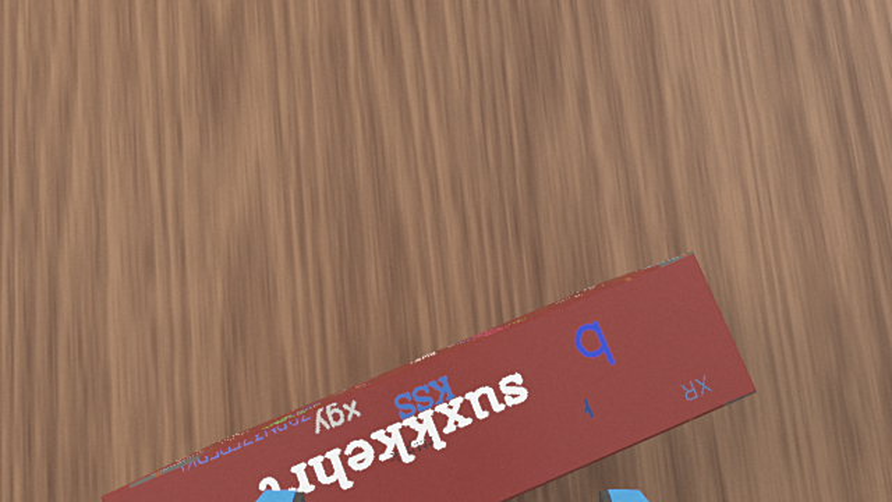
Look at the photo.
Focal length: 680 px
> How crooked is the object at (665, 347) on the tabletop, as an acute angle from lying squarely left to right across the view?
22°
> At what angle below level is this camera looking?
82°
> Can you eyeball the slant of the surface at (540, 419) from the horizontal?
0°
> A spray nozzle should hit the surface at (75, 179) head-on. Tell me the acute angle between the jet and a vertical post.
0°
